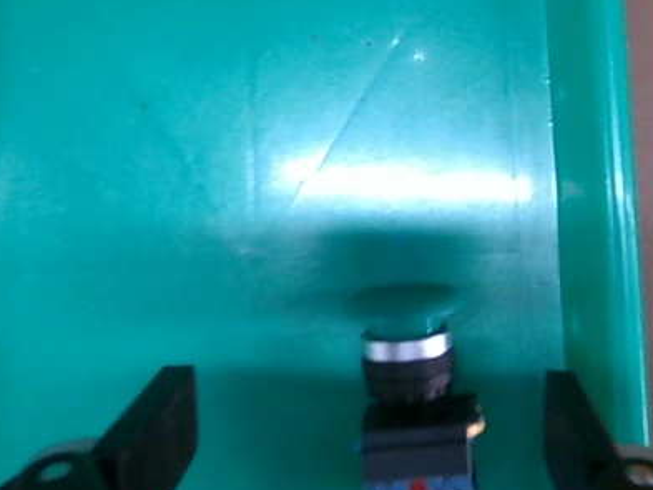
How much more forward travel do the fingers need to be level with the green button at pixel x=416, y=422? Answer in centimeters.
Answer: ~2.6cm
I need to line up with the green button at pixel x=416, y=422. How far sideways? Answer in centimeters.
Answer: Right 1.0cm
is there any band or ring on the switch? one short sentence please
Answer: yes, there's a shiny silver ring just below its top.
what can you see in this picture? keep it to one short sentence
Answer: a push button switch with a green mushroom-shaped top, a tray, and two dark gripper fingers.
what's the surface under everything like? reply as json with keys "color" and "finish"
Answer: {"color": "green", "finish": "shiny"}
